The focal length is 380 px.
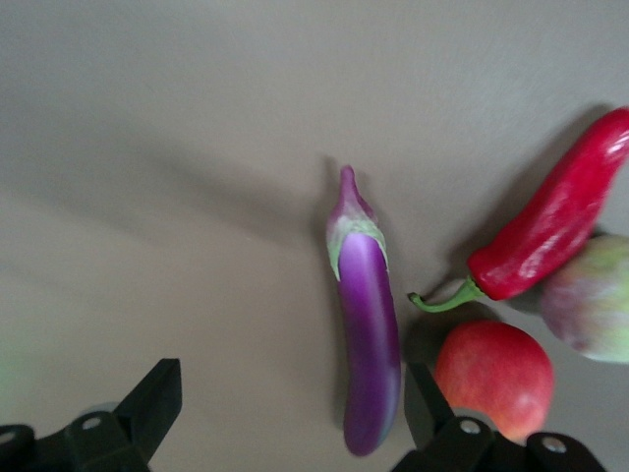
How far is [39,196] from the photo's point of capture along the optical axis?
0.27m

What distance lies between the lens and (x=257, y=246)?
11.02 inches

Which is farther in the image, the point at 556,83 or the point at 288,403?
the point at 288,403

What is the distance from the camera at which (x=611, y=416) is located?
32.3 cm

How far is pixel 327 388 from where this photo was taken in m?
0.33

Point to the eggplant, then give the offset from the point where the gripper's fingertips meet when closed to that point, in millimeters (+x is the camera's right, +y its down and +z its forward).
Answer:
(369, 333), offset (46, 2, 97)

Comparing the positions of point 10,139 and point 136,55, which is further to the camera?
point 10,139

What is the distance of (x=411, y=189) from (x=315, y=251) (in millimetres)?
80

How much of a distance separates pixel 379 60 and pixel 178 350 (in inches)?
10.73

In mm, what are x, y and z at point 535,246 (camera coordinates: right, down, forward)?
(130, 4, 227)

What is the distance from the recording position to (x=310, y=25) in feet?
0.72

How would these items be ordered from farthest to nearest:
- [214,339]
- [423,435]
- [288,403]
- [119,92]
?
[288,403] > [214,339] > [119,92] > [423,435]

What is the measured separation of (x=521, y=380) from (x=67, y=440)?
23.7 centimetres

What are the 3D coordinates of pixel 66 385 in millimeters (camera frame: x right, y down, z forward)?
(-232, 135, 349)

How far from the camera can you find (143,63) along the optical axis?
9.18 inches

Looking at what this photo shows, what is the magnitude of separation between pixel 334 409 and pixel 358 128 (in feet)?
0.80

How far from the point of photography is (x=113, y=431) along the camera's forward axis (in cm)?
10.3

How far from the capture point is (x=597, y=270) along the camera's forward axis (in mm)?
218

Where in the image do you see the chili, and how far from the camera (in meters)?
[551, 230], 0.222 meters
